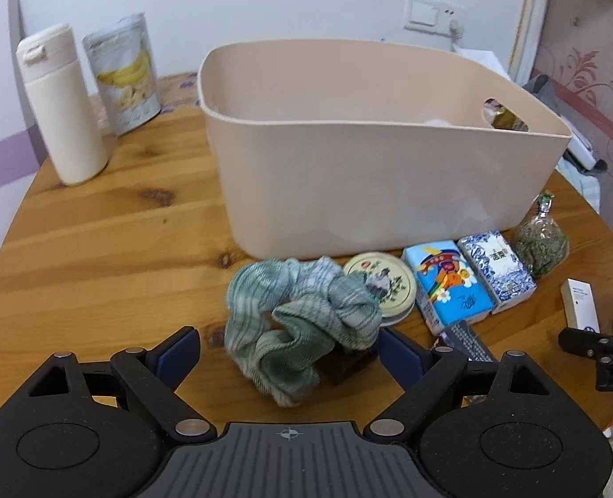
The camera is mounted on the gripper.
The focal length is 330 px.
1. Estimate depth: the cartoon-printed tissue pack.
Roughly 8.1 inches
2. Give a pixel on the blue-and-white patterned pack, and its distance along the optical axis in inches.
[497, 273], 8.6 inches
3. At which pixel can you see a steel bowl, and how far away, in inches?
Not visible
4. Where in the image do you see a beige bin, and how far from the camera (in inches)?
[380, 171], 6.9 inches
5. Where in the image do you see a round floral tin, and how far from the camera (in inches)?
[380, 284], 8.2 inches
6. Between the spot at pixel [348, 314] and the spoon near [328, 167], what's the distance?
No spoon in this image
